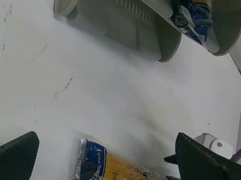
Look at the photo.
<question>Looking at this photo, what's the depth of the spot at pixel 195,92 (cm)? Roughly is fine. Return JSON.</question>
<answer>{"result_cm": 62}</answer>
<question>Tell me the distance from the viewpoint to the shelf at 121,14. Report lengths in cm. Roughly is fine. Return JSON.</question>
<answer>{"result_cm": 39}</answer>
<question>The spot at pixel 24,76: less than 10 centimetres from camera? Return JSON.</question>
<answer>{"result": false}</answer>
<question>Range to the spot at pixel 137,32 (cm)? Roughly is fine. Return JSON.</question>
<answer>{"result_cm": 42}</answer>
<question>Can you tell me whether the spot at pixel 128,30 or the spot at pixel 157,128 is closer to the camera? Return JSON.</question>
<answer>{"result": "spot at pixel 128,30"}</answer>
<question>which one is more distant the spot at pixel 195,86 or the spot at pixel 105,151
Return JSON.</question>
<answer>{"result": "spot at pixel 195,86"}</answer>
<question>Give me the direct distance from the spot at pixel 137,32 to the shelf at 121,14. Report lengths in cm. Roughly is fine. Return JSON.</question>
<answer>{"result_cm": 4}</answer>
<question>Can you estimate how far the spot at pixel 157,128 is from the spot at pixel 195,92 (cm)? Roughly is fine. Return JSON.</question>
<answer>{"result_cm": 20}</answer>
